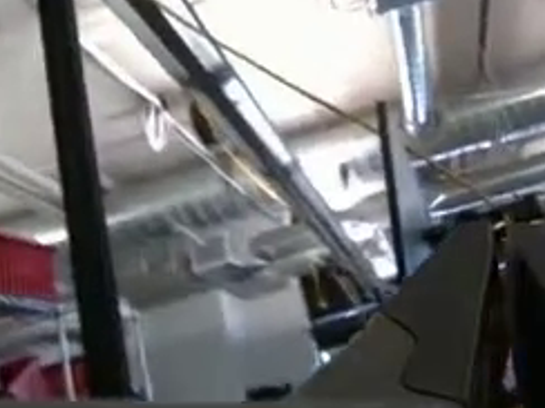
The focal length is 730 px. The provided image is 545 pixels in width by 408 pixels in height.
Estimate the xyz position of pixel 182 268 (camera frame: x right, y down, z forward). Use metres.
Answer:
(-0.494, 0.364, 4.459)

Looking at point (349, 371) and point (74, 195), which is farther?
point (74, 195)

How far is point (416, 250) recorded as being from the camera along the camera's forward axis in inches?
44.24

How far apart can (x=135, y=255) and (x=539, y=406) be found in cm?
434.0

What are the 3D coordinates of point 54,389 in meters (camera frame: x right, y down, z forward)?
(-0.612, 0.532, 2.349)

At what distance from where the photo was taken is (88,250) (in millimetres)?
832

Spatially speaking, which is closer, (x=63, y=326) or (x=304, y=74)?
(x=63, y=326)

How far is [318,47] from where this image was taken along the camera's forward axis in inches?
126.03

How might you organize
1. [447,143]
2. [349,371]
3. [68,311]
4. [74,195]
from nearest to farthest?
[349,371], [74,195], [68,311], [447,143]

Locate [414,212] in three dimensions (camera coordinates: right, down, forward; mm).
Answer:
(229, 15, 1156)

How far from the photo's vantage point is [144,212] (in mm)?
3991

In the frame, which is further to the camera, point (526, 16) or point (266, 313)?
point (266, 313)

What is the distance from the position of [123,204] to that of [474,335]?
397.1 centimetres

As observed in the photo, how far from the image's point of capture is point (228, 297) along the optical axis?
16.097ft

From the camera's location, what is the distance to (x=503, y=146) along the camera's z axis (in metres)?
4.184

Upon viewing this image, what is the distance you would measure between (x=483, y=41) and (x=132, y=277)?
2421 mm

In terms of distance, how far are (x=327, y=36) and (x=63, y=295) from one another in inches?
58.98

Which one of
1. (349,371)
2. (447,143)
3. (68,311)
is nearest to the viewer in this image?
(349,371)

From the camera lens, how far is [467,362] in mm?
62

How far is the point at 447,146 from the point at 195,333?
6.473ft

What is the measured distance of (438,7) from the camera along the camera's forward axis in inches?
122.58

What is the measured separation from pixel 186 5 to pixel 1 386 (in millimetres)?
1121

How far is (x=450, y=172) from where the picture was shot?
160.08 inches
